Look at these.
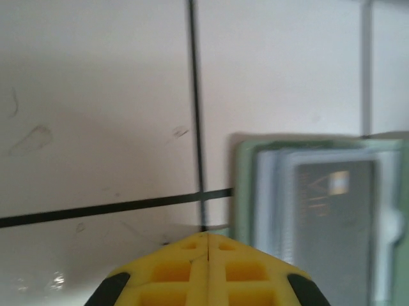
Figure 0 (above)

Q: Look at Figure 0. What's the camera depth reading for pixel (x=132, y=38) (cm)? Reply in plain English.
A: The camera is 10.2 centimetres from pixel (x=132, y=38).
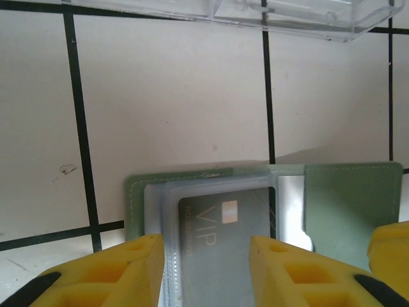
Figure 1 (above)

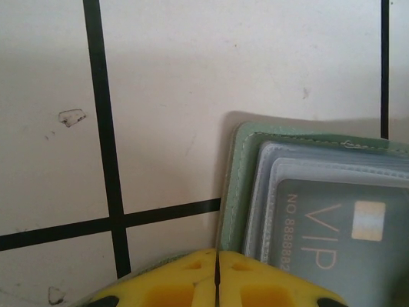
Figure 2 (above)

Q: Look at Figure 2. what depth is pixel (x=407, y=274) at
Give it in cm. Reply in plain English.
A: 10.1 centimetres.
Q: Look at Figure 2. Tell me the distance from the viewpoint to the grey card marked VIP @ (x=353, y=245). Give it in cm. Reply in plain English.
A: Its depth is about 9.6 centimetres.
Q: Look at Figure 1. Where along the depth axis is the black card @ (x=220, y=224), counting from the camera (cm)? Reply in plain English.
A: Its depth is about 12.6 centimetres.
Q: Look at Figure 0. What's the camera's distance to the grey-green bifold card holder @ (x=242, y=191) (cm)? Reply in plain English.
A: Looks like 12.1 centimetres.
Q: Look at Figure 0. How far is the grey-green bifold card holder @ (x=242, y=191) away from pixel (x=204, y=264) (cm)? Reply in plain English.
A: That's roughly 5.7 centimetres.
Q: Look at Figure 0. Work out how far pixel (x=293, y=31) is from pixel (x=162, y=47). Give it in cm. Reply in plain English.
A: About 6.7 centimetres apart.
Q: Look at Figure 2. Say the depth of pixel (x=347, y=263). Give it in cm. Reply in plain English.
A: Maybe 9.6 centimetres.
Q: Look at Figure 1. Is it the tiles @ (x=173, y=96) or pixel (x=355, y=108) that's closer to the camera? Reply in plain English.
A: The tiles @ (x=173, y=96).
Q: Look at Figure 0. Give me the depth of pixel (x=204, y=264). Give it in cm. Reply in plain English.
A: Estimated at 6.8 centimetres.
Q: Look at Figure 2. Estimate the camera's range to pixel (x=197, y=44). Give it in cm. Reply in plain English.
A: The camera is 8.8 centimetres from pixel (x=197, y=44).
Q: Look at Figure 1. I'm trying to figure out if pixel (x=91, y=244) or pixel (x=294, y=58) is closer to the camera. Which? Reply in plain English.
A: Pixel (x=91, y=244), by the look of it.
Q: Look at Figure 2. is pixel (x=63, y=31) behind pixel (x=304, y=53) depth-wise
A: No
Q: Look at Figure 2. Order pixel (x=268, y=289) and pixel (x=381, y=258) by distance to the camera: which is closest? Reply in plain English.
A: Pixel (x=268, y=289), I think.
